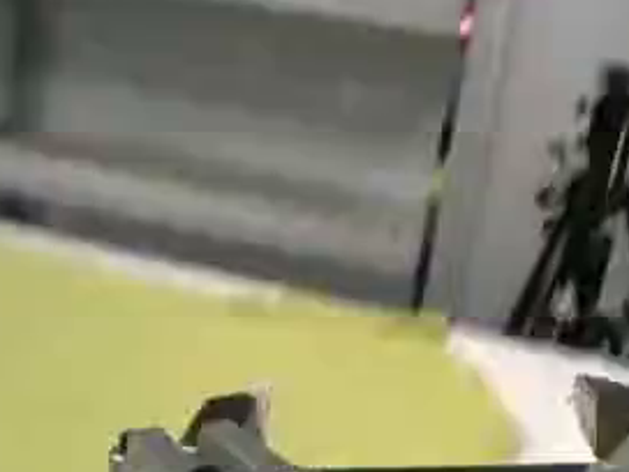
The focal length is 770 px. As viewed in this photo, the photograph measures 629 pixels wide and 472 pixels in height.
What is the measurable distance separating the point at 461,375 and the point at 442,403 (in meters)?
0.055

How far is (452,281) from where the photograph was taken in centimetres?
157.2

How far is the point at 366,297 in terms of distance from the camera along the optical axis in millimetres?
1558

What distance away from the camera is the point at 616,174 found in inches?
41.81

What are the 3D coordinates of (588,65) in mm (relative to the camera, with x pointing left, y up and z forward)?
(-564, 349, 1516)

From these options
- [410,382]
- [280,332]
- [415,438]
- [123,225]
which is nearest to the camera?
[415,438]

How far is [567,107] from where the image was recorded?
153.0 centimetres

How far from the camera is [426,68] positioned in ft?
4.799

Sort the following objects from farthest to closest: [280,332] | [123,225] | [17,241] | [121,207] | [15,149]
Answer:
[123,225] → [15,149] → [121,207] → [17,241] → [280,332]

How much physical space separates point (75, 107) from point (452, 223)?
2.721ft

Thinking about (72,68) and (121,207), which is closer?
(121,207)

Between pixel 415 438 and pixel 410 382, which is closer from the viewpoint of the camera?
pixel 415 438

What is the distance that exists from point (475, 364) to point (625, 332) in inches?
27.40

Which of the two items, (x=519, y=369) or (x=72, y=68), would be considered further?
(x=72, y=68)

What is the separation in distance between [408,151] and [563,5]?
438 millimetres

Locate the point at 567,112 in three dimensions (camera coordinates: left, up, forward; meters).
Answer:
(-0.524, 0.255, 1.531)

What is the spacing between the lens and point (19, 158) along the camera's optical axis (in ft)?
4.660

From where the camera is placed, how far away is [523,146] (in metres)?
1.545

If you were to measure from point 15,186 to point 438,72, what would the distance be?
77.3 centimetres

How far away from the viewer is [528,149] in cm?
154.5

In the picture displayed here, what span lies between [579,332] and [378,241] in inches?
13.38

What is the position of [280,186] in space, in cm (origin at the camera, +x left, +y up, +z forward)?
(5.8, 9.3, 145.9)

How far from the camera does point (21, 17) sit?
1.632 metres
